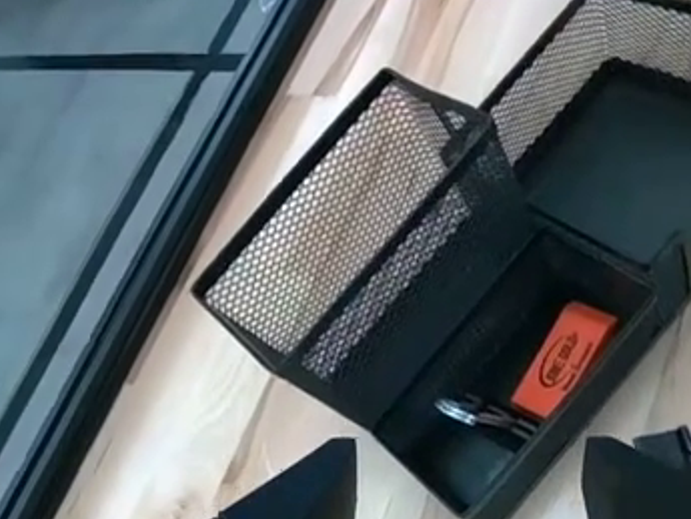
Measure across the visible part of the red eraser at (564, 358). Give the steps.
True size ≈ 5.0 cm
Edges: (531, 416), (595, 307)
Size in the image = √((595 - 531)² + (416 - 307)²) = 126 px
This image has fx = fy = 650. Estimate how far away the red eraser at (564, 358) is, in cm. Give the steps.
Distance from the camera = focal length × true size / size in the image = 650 × 5.0 / 126 = 25.8 cm
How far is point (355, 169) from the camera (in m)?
0.251
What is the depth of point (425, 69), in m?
0.365
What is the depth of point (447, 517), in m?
0.258
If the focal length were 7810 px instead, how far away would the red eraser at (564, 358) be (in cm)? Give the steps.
Distance from the camera = focal length × true size / size in the image = 7810 × 5.0 / 126 = 309.9 cm
